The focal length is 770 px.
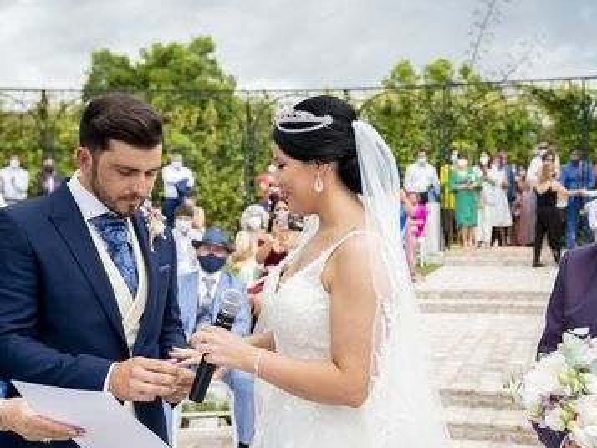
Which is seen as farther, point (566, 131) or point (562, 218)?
point (566, 131)

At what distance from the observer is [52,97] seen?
66.1 ft

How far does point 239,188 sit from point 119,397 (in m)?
17.2

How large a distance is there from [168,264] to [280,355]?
0.59 metres

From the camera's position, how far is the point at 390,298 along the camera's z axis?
2.53 m

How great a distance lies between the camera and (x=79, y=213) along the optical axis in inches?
102

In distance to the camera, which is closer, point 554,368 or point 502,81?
point 554,368

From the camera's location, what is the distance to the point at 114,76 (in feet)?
192

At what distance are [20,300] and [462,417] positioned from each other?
574cm

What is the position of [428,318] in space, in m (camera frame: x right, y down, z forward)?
(2.07, 1.50, 12.09)

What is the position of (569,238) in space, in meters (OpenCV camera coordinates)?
(5.56, 0.29, 15.71)

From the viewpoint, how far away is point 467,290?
13060mm

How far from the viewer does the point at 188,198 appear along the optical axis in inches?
623

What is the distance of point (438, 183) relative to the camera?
1747 cm

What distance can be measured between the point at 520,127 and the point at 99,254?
63.7ft

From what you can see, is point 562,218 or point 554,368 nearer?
point 554,368

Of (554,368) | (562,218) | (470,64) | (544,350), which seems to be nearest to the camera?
(554,368)

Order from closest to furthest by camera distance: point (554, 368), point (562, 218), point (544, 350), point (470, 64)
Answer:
point (554, 368) < point (544, 350) < point (562, 218) < point (470, 64)

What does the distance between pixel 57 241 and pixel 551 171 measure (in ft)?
44.8

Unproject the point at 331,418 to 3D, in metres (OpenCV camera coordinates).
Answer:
(0.11, 0.66, 2.56)

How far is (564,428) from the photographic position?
6.66 feet

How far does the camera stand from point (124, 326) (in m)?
2.57

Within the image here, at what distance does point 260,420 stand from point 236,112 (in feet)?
56.4
